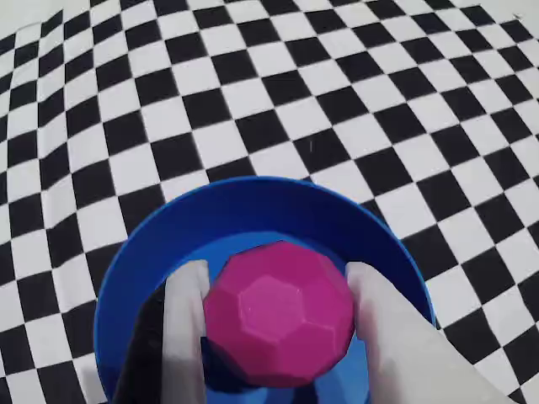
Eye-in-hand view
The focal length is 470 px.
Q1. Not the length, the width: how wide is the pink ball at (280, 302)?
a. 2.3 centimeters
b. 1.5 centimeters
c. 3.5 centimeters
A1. c

